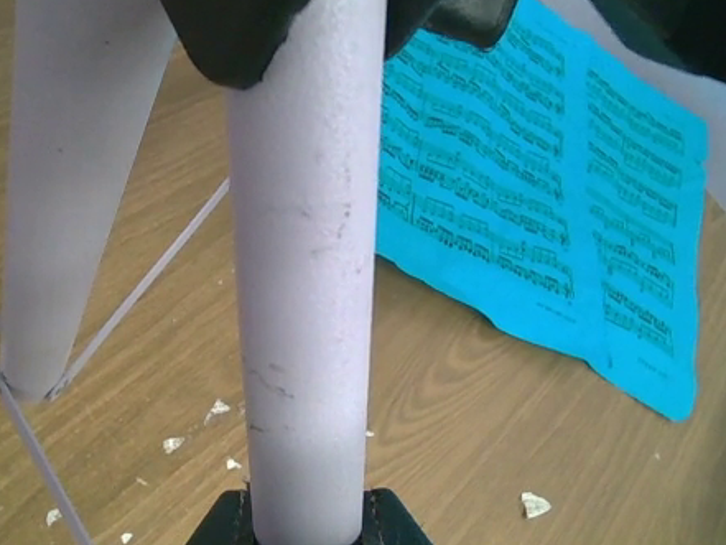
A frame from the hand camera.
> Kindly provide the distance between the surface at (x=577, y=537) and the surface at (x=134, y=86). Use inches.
around 12.3 inches
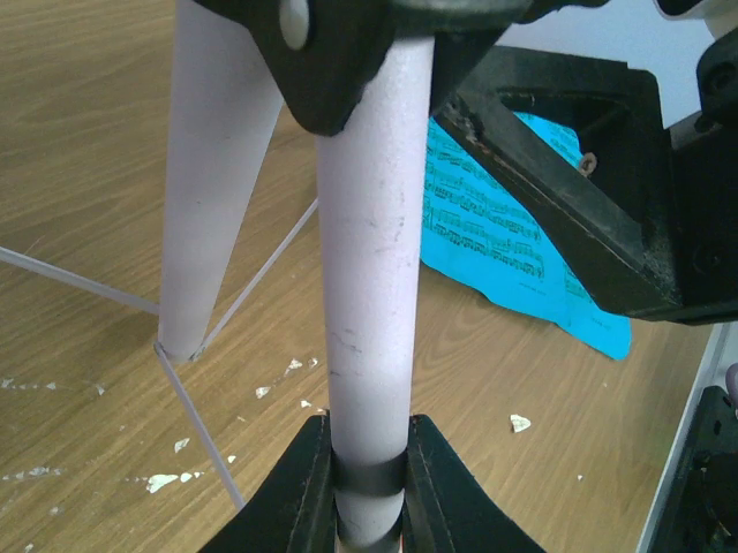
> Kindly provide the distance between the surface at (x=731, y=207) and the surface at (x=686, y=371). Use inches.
around 15.3 inches
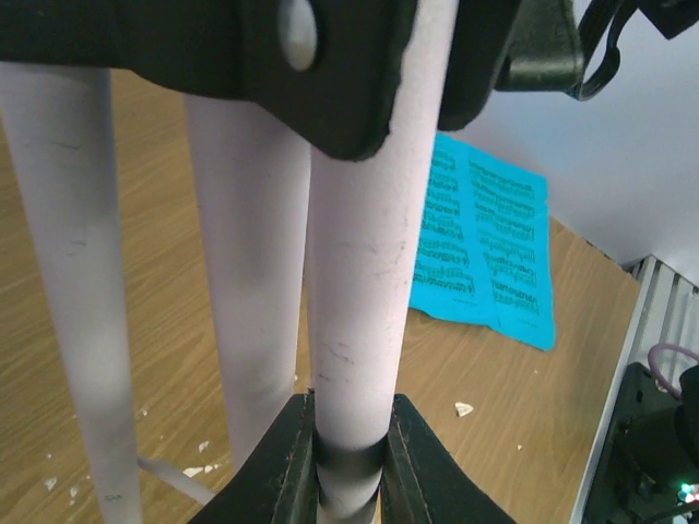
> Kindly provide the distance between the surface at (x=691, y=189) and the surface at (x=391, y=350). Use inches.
around 25.1 inches
